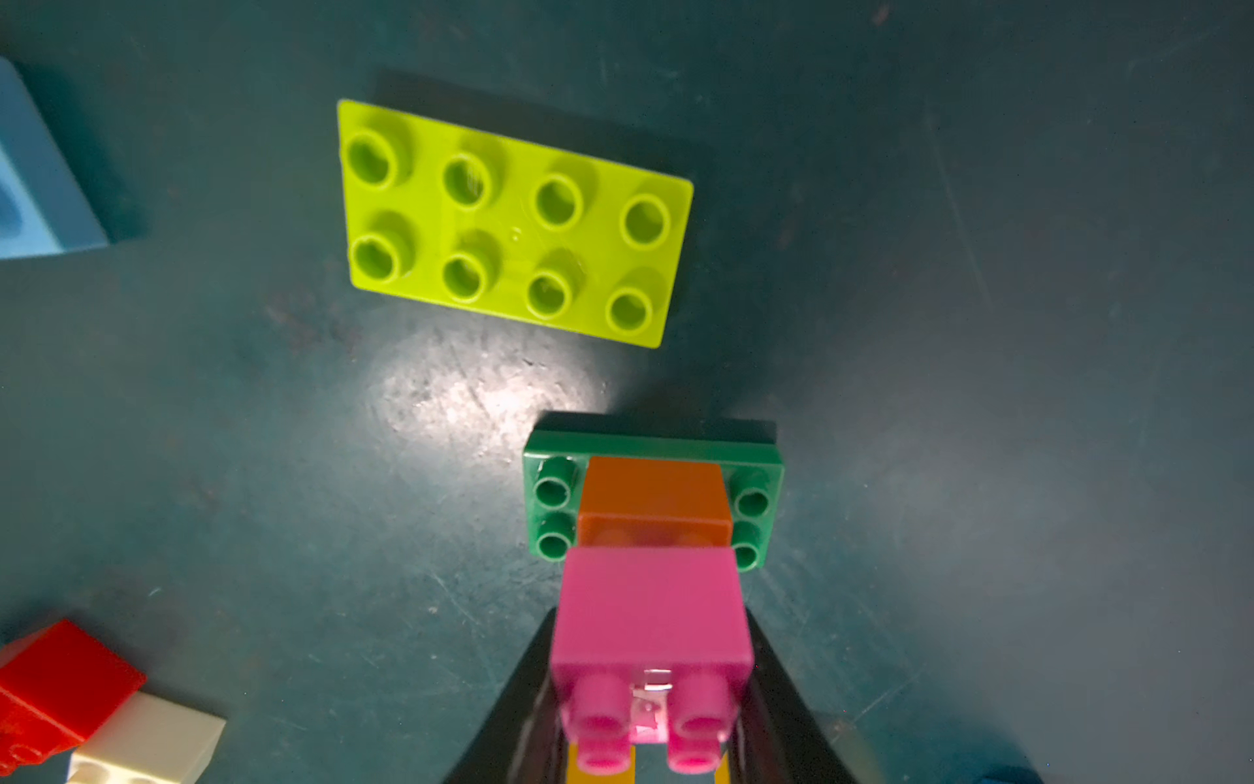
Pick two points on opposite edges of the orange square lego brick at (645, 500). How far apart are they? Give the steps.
True span ≈ 3.1 cm
Opposite edges: (580, 500), (727, 502)
Span in pixels = √((727 − 580)² + (502 − 500)²) = 147 px
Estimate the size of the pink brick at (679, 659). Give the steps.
True span ≈ 3.1 cm
Opposite edges: (550, 659), (752, 660)
Span in pixels = √((752 − 550)² + (660 − 659)²) = 202 px
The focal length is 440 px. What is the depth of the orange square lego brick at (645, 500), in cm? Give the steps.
Depth = focal length × true span / span in pixels = 440 × 3.1 / 147 = 9.3 cm
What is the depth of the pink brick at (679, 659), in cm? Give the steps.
Depth = focal length × true span / span in pixels = 440 × 3.1 / 202 = 6.8 cm
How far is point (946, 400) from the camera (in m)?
0.109
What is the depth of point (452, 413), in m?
0.111
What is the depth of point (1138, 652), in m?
0.147
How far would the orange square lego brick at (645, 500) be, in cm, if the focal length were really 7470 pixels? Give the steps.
Depth = focal length × true span / span in pixels = 7470 × 3.1 / 147 = 157.5 cm
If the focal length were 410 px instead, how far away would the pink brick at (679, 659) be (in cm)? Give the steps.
Depth = focal length × true span / span in pixels = 410 × 3.1 / 202 = 6.3 cm
